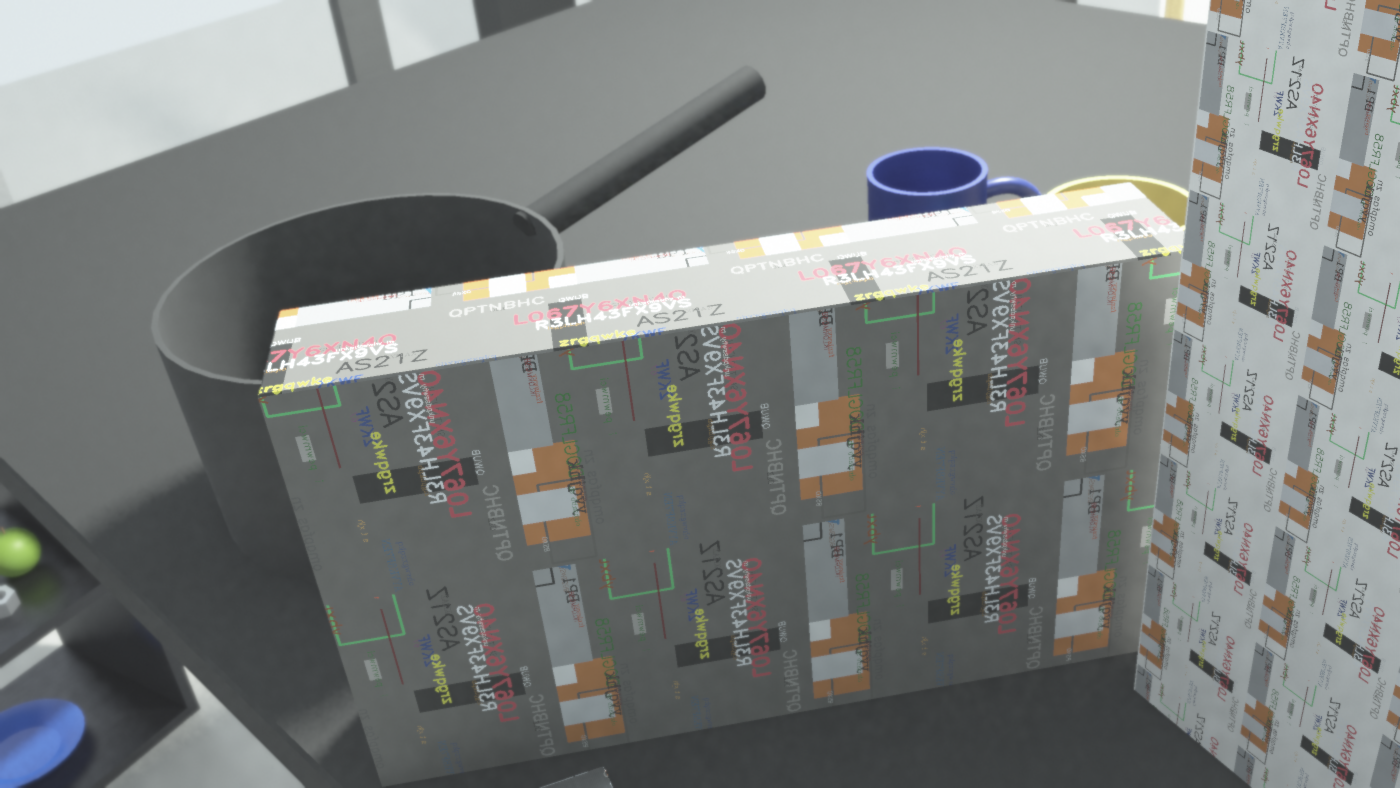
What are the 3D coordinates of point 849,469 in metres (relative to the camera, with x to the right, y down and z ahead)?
(0.054, 0.027, 0.478)

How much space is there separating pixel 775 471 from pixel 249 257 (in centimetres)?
37.4

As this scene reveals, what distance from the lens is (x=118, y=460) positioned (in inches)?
29.48

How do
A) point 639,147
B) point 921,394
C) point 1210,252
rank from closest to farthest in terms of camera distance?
point 1210,252 → point 921,394 → point 639,147

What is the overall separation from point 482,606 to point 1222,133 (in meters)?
0.295

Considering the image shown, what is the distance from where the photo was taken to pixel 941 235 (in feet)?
1.572

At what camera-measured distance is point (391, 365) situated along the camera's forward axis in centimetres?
43.6

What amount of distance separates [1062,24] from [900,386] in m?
0.889

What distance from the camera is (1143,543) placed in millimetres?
518

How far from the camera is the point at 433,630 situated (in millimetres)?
488

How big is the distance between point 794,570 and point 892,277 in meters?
0.118

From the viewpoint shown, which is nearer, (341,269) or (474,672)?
(474,672)

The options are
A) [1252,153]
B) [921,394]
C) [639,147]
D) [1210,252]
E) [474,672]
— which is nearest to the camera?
[1252,153]

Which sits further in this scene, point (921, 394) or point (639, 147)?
point (639, 147)

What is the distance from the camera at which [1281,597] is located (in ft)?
1.442

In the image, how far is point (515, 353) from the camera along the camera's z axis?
0.435 meters

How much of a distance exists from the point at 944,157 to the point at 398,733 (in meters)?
0.476

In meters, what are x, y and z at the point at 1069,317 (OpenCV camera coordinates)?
(0.127, -0.026, 0.459)

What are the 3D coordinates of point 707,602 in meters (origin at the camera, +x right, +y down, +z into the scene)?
(0.003, 0.078, 0.501)

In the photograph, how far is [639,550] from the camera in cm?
48.3

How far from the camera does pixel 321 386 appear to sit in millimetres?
430

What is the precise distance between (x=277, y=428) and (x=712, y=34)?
963 mm

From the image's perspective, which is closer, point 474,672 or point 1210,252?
point 1210,252
